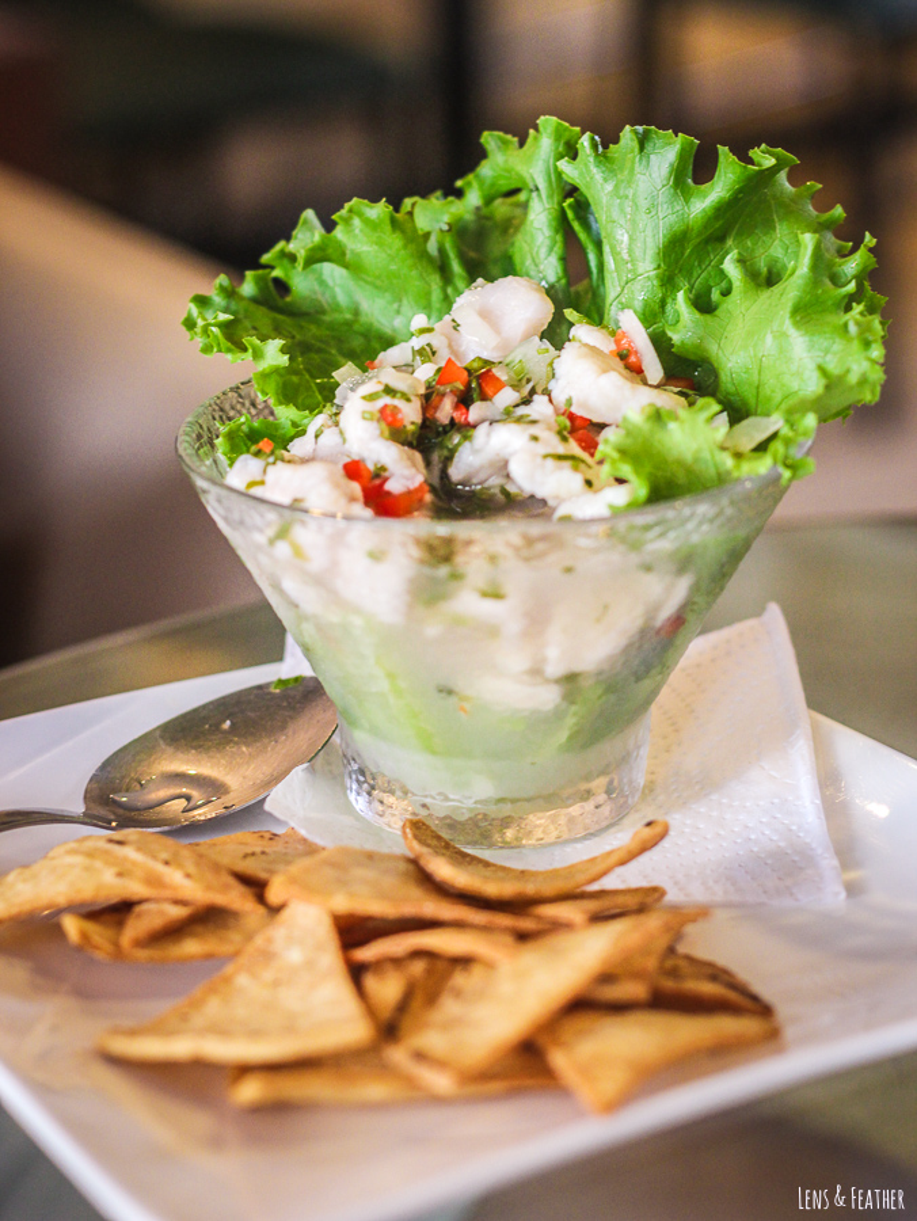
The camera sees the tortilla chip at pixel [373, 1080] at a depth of 0.288 m.
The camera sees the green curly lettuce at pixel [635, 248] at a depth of 0.396 m.
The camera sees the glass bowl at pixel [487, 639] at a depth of 0.338 m.
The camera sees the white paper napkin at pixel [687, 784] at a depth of 0.385 m.
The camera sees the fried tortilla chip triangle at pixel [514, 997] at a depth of 0.289 m.
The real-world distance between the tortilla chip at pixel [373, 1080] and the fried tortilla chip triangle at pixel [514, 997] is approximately 0.024 m.
